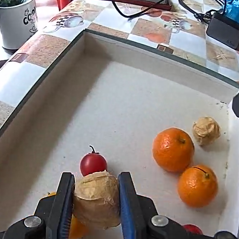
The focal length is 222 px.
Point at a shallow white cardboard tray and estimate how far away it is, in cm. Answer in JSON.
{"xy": [136, 79], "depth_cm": 25.7}
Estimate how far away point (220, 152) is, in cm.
20.7
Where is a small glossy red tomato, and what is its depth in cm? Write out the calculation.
Location: (93, 163)
Edges: (80, 162), (103, 156)
Span in pixels = sqrt((103 - 80)^2 + (162 - 156)^2) = 24 px
Real span ≈ 1.9 cm
Depth = focal length * real span / span in pixels = 222 * 1.9 / 24 = 17.6 cm
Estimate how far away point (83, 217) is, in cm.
10.7
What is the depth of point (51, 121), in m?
0.21
